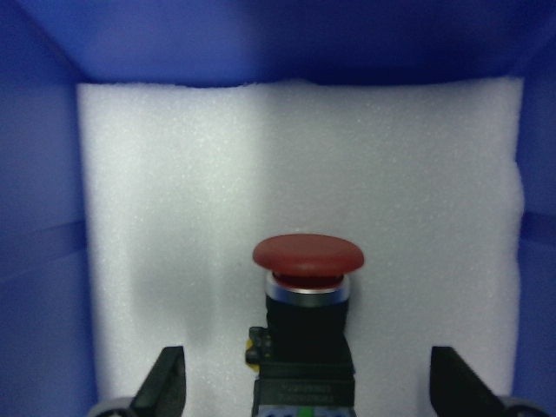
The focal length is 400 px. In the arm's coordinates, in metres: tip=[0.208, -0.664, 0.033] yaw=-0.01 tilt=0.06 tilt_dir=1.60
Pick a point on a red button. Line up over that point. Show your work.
Red button: at (301, 258)
Where the gripper would land: (311, 354)
Error right in the image ≈ -0.003 m
Error up in the image ≈ 0.043 m
Image right, in the arm's axes = (cos(yaw), sin(yaw)) = (cos(-0.01), sin(-0.01)) = (1.000, -0.010)
Image up, in the arm's axes = (-sin(yaw), cos(yaw)) = (0.010, 1.000)
Move = error right × image right + error up × image up = -0.003 × (1.000, -0.010) + 0.043 × (0.010, 1.000) = (-0.003, 0.043) m
New position = tip + move = (0.208, -0.664) + (-0.003, 0.043) = (0.205, -0.621) m
Length of the move = √((-0.003)² + 0.043²) = 0.043 m
Lined up before the move (within 0.02 m)? 0.043 ≥ 0.02, so no
